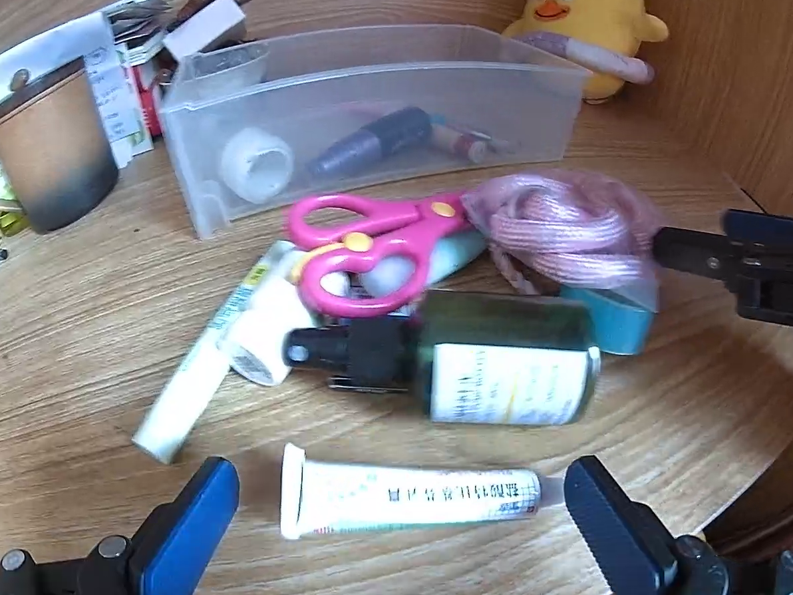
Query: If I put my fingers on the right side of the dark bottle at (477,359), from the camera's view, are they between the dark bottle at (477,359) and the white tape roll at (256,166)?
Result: no
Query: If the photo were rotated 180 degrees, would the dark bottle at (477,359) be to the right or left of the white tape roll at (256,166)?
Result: left
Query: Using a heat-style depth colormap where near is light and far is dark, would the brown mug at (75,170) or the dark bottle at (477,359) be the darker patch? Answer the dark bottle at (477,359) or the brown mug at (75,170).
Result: the brown mug
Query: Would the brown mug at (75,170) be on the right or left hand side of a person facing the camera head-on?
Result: right
